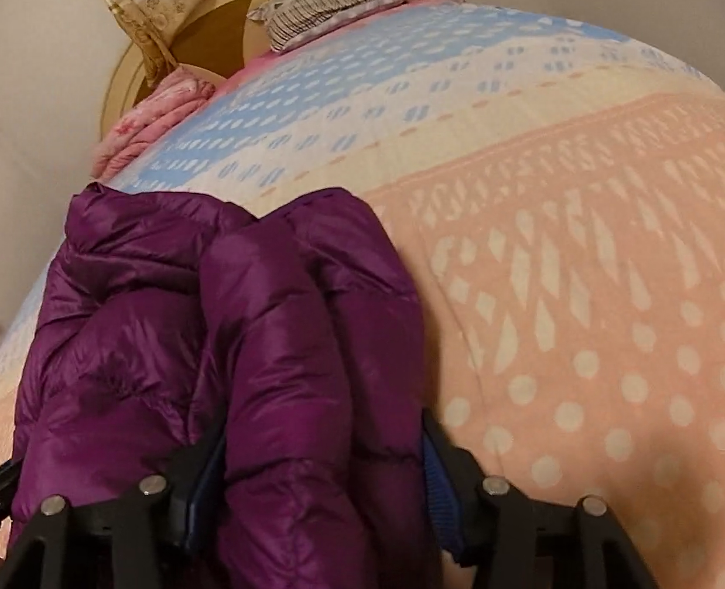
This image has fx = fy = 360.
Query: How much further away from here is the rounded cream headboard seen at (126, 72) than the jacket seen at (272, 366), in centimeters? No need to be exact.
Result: 115
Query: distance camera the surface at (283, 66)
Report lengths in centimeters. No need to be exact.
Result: 84
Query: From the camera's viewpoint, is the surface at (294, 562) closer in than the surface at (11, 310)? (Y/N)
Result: Y
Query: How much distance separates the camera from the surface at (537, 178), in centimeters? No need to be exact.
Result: 17
